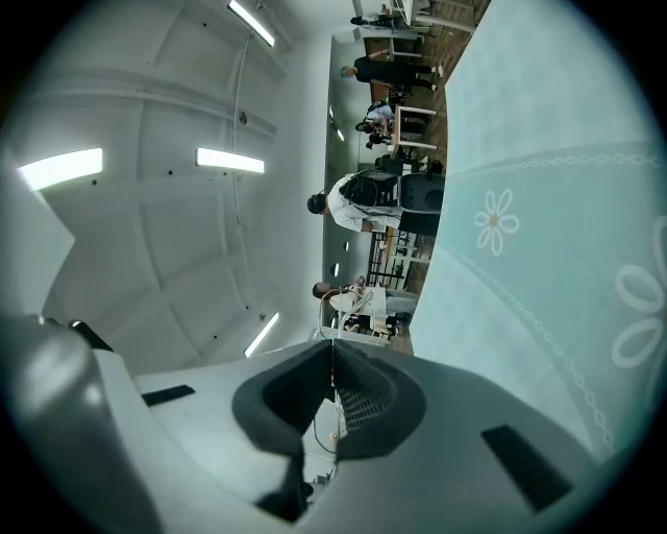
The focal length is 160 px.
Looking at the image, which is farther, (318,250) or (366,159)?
(366,159)

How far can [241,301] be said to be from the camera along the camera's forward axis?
10.510 feet

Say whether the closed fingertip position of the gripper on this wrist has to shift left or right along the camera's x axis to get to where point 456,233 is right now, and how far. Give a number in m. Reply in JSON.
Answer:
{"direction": "right", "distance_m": 0.417}

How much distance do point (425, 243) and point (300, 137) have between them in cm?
322.7

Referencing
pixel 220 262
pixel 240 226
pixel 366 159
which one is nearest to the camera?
pixel 240 226

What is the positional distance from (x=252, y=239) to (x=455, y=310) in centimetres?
369.2

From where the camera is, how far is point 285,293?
4.396 meters

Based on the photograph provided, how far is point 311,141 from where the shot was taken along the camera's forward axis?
108.20 inches

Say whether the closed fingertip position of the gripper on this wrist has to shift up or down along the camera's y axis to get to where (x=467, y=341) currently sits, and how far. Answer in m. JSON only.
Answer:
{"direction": "down", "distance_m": 0.139}

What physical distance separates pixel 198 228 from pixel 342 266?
4.545m

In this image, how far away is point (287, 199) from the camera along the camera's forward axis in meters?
3.345

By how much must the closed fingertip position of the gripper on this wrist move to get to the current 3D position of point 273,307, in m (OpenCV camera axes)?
(-1.742, 1.194, 4.311)

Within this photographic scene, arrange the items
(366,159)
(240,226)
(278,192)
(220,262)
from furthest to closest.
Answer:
(366,159) → (278,192) → (220,262) → (240,226)

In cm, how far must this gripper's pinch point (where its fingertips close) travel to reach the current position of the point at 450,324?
49.1

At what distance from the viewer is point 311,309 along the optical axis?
446.8 centimetres

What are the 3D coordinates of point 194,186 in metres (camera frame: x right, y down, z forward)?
(-2.116, -1.208, 1.796)

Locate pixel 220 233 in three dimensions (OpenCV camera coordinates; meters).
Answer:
(-2.053, -0.585, 2.499)

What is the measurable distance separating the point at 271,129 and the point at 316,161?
4.100 ft

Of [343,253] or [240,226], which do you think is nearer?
[240,226]

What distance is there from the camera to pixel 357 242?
5.499m

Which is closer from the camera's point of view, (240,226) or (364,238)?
(240,226)

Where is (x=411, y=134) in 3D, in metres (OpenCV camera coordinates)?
(1.699, -2.840, 2.617)

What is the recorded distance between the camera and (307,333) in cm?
428.1

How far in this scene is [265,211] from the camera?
11.506ft

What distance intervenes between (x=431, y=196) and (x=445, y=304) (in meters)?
0.784

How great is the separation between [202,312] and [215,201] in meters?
1.966

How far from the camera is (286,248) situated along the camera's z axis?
382.9cm
